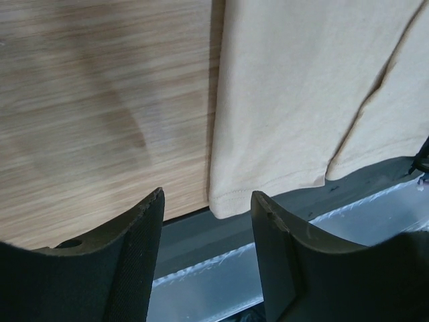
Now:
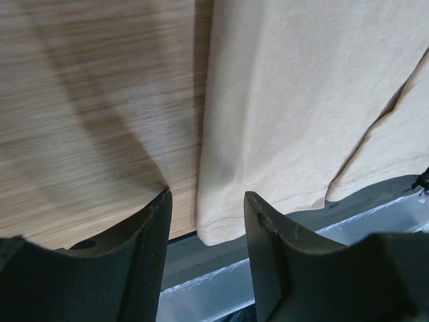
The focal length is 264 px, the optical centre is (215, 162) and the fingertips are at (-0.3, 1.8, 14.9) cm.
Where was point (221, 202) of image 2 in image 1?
[232, 174]
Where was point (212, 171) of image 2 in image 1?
[223, 141]
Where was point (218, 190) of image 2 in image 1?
[228, 160]
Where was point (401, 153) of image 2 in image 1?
[393, 134]
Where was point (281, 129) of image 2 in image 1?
[282, 101]
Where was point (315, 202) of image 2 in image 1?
[316, 180]
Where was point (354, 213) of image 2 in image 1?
[355, 198]
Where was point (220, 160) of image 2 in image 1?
[230, 130]
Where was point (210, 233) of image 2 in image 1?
[221, 205]
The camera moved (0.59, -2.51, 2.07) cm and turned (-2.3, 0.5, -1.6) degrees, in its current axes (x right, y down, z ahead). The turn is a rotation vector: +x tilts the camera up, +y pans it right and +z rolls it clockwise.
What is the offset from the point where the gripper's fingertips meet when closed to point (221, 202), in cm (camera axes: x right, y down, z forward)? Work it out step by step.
In image 1: (232, 174)
Lens distortion: small
With the camera's turn undone = (232, 174) rotated by (2.3, -0.5, 1.6) degrees = (229, 164)
Parallax in y = 164 − 202 = -38 px
Pixels from centre = 164 − 162 = 2 px
Depth = (focal length × move down − pixels from centre × move ahead) ÷ parallax = (264 × (-2.51) − 2 × 2.07) ÷ (-38) = (-662.64 − 4.14) ÷ (-38) = -666.78 ÷ (-38) = 17.5 cm
Right of the camera = (x − centre x) × depth ÷ focal length = (221 − 215) × 17.5 ÷ 264 = 0.4 cm
Down from the camera = (y − centre y) × depth ÷ focal length = (202 − 162) × 17.5 ÷ 264 = 2.7 cm
From the fingertips = (right, down, depth) − fingertips = (0.4, 2.7, 17.5) − (-0.3, 1.8, 14.9) = (0.7, 0.9, 2.6) cm
Between the fingers? no
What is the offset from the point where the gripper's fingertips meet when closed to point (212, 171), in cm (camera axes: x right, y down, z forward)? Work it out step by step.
In image 1: (223, 141)
Lens distortion: small
With the camera's turn undone = (223, 141) rotated by (2.3, -0.5, 1.6) degrees = (221, 131)
Parallax in y = 131 − 171 = -40 px
Pixels from centre = 131 − 162 = -31 px
Depth = (focal length × move down − pixels from centre × move ahead) ÷ parallax = (264 × (-2.51) − (-31) × 2.07) ÷ (-40) = (-662.64 − (-64.17)) ÷ (-40) = -598.47 ÷ (-40) = 15.0 cm
Right of the camera = (x − centre x) × depth ÷ focal length = (212 − 215) × 15.0 ÷ 264 = -0.2 cm
Down from the camera = (y − centre y) × depth ÷ focal length = (171 − 162) × 15.0 ÷ 264 = 0.5 cm
From the fingertips = (right, down, depth) − fingertips = (-0.2, 0.5, 15.0) − (-0.3, 1.8, 14.9) = (0.1, -1.3, 0.1) cm
Between the fingers? maybe
